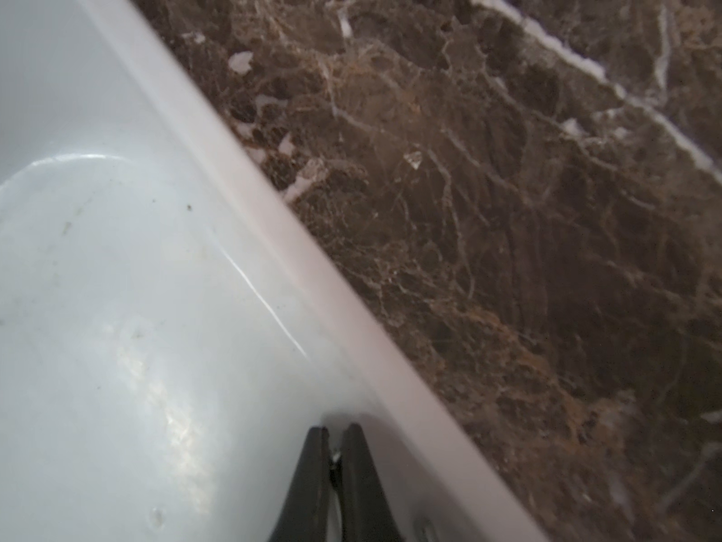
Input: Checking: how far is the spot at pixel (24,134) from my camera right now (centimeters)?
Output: 8.8 cm
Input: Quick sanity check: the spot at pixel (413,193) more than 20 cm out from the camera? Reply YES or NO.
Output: NO
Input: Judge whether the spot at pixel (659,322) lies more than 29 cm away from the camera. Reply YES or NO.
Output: NO
